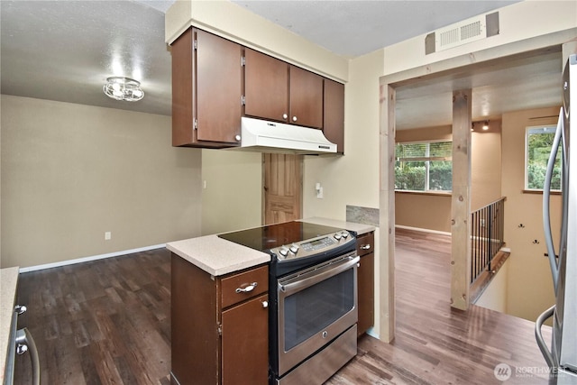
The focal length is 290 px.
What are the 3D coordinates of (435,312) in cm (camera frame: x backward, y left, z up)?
(-299, -153, -125)

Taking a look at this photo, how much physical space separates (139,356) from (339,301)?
1.64m

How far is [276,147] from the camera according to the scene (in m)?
1.97

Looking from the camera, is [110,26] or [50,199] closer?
[110,26]

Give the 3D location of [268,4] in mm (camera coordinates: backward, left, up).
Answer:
(-1802, 128, 1185)

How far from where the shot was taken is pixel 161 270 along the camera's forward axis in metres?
4.14

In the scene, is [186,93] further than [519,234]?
No

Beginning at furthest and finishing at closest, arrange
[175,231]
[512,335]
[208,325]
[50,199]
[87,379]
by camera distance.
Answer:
[175,231], [50,199], [512,335], [87,379], [208,325]

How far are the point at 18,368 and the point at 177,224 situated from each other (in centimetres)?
333

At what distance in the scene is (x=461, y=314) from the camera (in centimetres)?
294

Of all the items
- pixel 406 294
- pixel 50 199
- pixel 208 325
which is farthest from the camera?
pixel 50 199

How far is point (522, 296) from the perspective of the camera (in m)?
4.73

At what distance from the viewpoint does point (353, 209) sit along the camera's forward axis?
8.65 ft

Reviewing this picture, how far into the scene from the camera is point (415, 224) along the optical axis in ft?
22.4

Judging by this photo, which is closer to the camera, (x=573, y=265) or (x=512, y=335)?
(x=573, y=265)

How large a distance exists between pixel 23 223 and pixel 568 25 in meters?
5.94

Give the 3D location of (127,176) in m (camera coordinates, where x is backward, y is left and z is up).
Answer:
(-4.80, 2.69, 0.27)

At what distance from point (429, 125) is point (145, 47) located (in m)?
5.75

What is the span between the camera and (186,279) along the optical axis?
1.70 m

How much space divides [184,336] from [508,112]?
5.89m

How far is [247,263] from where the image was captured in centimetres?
153

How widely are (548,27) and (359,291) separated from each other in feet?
6.97

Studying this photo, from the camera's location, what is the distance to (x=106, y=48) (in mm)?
2432
